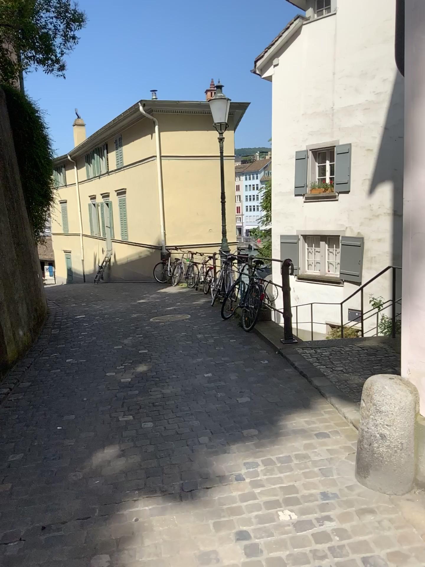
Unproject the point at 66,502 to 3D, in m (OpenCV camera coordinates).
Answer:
(-0.78, 1.17, 2.50)

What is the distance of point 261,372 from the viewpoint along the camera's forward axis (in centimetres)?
448

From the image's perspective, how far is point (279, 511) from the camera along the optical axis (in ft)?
7.45

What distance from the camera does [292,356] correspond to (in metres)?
4.84

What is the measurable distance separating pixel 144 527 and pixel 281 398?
1738 mm

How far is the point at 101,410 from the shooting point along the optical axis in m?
3.81

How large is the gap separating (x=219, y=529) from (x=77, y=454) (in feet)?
4.16

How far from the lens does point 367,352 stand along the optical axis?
179 inches

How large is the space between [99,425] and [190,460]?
962mm

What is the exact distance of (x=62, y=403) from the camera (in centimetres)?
405

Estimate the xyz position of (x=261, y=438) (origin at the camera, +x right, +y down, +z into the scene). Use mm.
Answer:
(309, 1010, 3051)

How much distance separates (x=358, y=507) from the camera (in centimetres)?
227

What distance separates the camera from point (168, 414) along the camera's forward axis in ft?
11.8

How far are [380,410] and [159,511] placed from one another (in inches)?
47.5

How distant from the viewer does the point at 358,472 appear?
248cm

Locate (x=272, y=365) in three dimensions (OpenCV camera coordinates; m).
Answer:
(0.58, 0.82, 4.67)
